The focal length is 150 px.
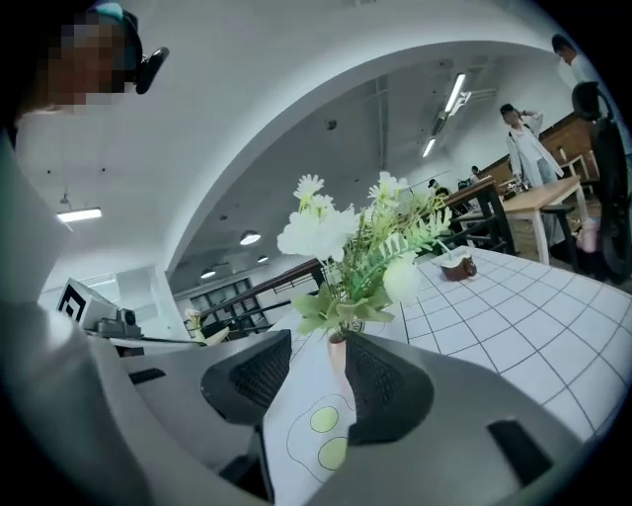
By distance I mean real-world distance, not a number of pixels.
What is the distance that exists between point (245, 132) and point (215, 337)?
1773 mm

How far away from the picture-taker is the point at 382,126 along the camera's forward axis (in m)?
2.684

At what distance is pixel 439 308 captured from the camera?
0.915ft

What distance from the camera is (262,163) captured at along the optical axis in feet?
8.168

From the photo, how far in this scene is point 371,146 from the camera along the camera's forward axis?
332.4 centimetres

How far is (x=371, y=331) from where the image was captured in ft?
1.128

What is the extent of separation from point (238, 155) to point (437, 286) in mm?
1651

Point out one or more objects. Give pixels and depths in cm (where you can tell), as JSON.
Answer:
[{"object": "small pink vase", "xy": [338, 349], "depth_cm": 15.6}, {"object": "flowers", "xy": [355, 238]}]

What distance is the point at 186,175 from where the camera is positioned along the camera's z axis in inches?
56.76

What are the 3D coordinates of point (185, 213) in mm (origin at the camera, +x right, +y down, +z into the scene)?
(-1795, -551, 1608)

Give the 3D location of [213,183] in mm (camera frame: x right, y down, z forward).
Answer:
(-1072, -739, 1286)

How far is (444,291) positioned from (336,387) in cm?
36.3

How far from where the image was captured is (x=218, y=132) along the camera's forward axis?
1.133 m

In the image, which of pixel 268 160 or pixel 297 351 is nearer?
pixel 297 351

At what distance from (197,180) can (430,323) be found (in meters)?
2.259

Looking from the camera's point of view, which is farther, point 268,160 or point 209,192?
point 268,160

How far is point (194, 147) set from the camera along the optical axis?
49.68 inches
